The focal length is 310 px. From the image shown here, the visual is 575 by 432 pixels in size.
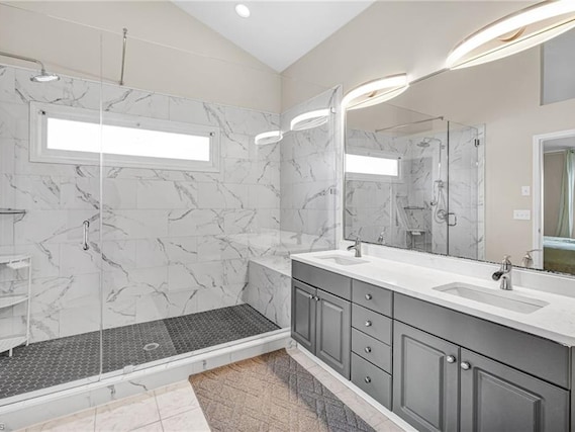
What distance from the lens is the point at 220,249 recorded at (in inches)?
129

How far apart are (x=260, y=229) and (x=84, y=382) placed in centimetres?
199

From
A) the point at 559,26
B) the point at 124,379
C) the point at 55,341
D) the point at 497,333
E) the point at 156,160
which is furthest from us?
the point at 156,160

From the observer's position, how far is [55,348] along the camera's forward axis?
242 cm

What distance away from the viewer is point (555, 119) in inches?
59.6

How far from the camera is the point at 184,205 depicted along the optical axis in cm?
311

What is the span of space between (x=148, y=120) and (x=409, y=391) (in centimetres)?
301

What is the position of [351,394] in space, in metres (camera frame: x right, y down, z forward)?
(0.44, 1.22, 2.10)

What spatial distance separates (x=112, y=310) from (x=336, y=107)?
277cm

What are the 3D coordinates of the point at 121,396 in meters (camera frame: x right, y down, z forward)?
(-1.13, 1.23, 2.08)

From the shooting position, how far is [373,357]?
1.75m

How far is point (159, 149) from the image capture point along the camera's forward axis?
9.83ft

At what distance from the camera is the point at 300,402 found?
202 centimetres

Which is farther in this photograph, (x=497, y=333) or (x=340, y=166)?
(x=340, y=166)

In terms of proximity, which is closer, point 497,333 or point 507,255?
point 497,333

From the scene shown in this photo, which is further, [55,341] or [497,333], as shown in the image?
[55,341]

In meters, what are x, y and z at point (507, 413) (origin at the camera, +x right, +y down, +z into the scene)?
(0.83, 0.74, 1.16)

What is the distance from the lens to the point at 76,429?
1782 mm

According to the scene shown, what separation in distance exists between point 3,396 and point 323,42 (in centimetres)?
376

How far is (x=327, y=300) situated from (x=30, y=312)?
237 cm

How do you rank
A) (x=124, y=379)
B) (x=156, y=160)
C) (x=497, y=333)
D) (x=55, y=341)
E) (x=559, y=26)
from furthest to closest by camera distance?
(x=156, y=160) > (x=55, y=341) > (x=124, y=379) > (x=559, y=26) > (x=497, y=333)

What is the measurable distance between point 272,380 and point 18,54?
3286 millimetres

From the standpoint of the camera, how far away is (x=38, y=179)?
97.8 inches
